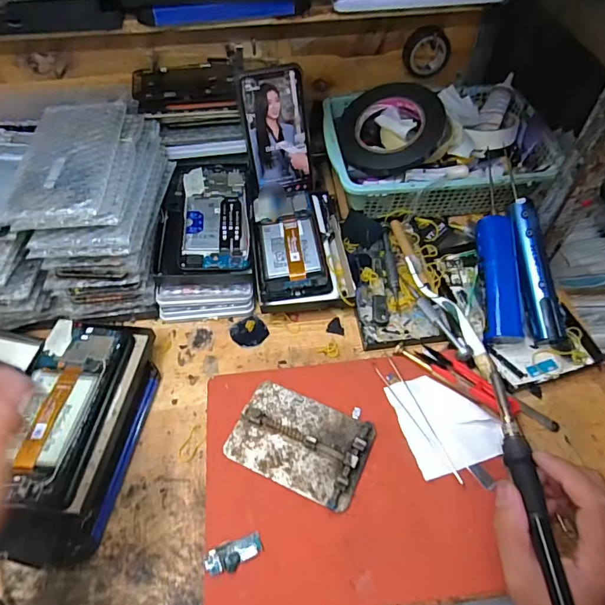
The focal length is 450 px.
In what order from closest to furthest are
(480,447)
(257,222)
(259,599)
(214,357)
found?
(259,599) < (480,447) < (214,357) < (257,222)

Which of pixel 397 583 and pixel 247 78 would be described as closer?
pixel 397 583

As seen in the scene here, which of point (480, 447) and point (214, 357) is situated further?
point (214, 357)

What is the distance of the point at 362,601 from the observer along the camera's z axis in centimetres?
33.3

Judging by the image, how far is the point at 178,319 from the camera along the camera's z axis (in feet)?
1.58

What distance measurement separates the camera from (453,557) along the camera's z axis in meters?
0.35

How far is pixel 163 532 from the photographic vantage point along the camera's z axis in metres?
0.37

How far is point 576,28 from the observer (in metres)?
0.42

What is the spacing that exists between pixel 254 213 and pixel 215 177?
0.07 m

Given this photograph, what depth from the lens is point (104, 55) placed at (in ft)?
1.73

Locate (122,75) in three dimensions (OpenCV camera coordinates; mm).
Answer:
(-216, -274, 543)

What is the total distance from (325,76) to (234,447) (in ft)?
1.51

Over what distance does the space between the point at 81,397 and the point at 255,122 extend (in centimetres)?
33.9

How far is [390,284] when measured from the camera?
49.5 cm

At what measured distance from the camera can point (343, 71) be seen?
570 mm

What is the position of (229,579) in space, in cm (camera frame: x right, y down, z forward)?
(-5.5, 20.9, 34.1)

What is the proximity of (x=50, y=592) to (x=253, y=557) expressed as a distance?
15.6 centimetres

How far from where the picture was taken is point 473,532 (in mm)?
359

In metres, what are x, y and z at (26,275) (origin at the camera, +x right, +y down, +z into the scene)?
(-0.261, -0.025, 0.428)

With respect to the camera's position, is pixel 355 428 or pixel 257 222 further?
pixel 257 222

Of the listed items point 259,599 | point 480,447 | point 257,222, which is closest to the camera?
point 259,599

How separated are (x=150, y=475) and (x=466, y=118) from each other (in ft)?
1.80

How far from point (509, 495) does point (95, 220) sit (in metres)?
0.39
